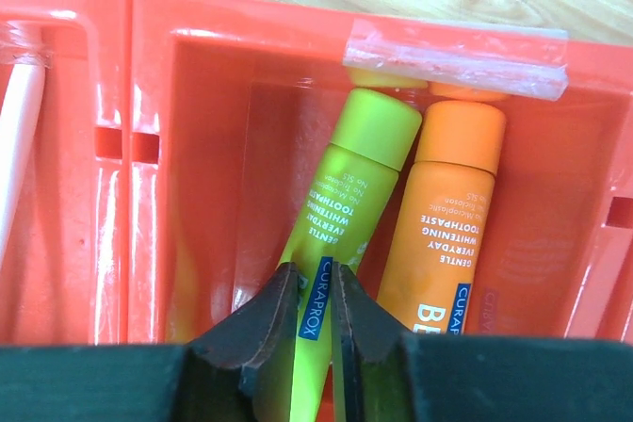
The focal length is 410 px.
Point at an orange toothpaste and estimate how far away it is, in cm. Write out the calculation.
Location: (429, 273)
Opposite edges: (401, 206), (484, 225)
Apparent size = √((484 - 401)² + (225 - 206)²) = 85 px
Real size ≈ 2.8 cm
Depth = focal length × real size / apparent size = 410 × 2.8 / 85 = 13.5 cm
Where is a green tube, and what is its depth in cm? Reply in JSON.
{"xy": [367, 150], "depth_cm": 13.0}
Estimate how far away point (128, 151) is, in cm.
11.1
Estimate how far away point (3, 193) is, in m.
0.160
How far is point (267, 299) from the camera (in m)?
0.105
